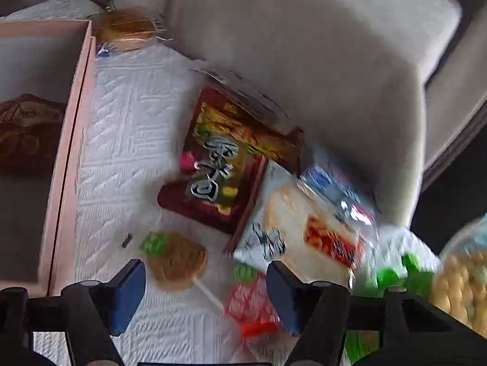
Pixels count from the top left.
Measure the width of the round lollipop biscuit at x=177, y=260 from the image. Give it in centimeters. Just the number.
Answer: 4.0
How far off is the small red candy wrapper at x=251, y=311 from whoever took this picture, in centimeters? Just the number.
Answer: 19.4
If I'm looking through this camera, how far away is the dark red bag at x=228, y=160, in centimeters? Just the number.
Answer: 24.1
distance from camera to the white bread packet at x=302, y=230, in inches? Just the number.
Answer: 8.3
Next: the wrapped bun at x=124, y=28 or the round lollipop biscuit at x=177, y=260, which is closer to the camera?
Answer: round lollipop biscuit
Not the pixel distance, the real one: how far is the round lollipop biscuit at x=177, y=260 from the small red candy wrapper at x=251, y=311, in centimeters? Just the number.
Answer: 5.4
